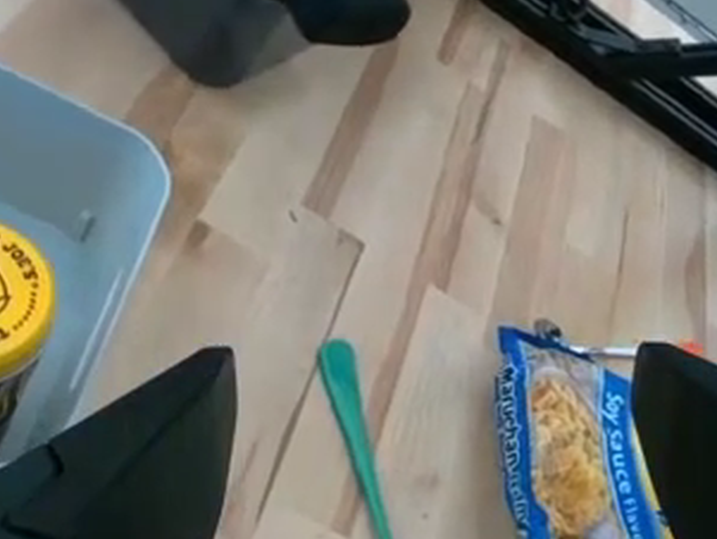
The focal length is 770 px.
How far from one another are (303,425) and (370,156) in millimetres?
180

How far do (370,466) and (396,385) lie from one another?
0.049m

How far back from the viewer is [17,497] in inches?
2.59

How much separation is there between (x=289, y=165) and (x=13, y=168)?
0.159m

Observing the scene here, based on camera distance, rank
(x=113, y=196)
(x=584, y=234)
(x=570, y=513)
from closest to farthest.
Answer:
(x=113, y=196) < (x=570, y=513) < (x=584, y=234)

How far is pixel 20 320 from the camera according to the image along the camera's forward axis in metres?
0.217

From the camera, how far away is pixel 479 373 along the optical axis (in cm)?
43.7

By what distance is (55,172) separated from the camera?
0.321m

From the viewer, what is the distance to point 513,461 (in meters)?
0.385

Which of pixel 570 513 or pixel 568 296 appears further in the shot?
pixel 568 296

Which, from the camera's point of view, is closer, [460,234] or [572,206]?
[460,234]

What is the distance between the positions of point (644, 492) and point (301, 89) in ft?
0.971

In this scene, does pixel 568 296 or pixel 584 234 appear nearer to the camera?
pixel 568 296

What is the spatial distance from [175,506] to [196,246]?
0.311m

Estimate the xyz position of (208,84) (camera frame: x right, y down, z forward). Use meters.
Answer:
(-0.085, -0.105, 0.436)

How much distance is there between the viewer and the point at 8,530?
60 mm

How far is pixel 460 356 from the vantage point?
437 millimetres

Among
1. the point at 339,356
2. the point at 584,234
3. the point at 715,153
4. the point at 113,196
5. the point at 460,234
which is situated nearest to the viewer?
the point at 113,196

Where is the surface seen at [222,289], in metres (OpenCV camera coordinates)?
(-0.067, 0.010, 0.383)

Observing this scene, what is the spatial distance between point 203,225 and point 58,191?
82 millimetres

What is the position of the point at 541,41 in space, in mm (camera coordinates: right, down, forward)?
(151, -188, 627)

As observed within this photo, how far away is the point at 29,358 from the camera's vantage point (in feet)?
0.727

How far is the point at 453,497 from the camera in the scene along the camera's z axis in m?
0.393
